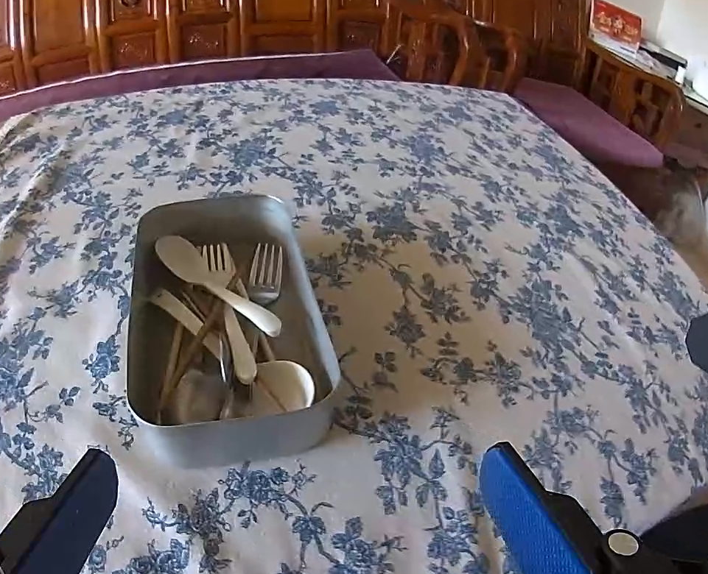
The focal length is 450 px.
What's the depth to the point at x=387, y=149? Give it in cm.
About 58.4 centimeters.

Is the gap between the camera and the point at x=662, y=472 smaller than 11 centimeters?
No.

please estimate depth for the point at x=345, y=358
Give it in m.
About 0.328 meters.

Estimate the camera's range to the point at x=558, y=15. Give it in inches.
About 54.2 inches.

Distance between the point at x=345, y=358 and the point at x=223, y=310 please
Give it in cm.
About 9.6 centimeters.

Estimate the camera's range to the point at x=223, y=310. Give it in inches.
About 12.5 inches.

